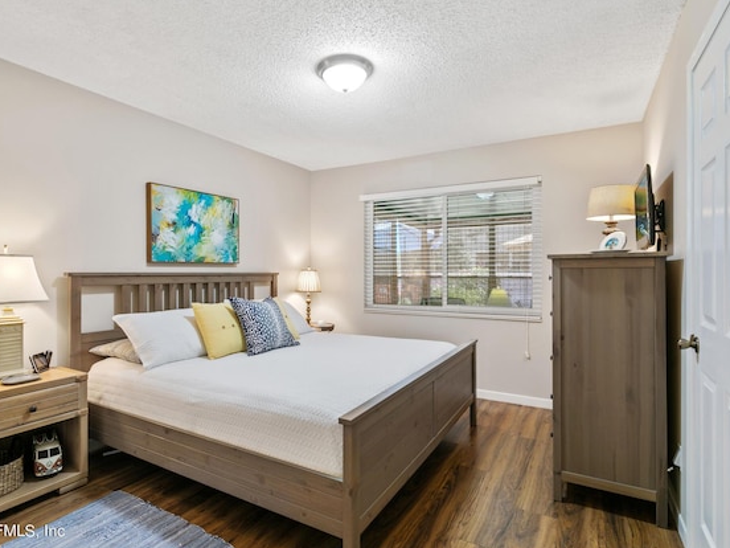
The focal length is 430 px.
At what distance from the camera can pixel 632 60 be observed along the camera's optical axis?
257 cm

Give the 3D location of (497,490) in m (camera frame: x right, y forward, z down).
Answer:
(0.76, 2.50, 1.24)

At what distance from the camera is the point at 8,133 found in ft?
7.93

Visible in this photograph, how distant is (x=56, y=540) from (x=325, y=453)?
1362 mm

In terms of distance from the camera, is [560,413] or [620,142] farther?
[620,142]

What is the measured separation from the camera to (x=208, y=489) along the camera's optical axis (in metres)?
2.44

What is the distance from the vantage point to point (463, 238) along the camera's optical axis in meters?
4.36

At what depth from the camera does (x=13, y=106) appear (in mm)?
2440

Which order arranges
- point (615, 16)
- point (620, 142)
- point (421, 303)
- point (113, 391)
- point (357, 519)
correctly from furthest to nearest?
1. point (421, 303)
2. point (620, 142)
3. point (113, 391)
4. point (615, 16)
5. point (357, 519)

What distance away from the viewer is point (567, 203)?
3.86m

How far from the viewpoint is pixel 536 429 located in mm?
3440

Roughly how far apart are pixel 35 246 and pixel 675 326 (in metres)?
3.65

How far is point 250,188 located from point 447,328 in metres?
2.45

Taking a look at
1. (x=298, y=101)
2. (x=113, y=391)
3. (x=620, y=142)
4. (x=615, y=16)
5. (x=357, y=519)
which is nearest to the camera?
(x=357, y=519)

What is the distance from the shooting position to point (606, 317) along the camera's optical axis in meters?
2.31

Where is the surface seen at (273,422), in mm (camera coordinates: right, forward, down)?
(-426, 1942, 685)

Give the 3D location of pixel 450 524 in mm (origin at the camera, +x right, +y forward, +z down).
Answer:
(419, 2145, 1246)

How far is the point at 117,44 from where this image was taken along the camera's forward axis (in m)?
2.23

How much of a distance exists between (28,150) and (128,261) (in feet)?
3.08

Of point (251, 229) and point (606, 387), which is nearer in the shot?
point (606, 387)

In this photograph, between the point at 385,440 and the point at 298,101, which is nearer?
the point at 385,440

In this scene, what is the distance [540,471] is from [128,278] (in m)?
3.08

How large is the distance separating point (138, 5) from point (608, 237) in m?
2.87
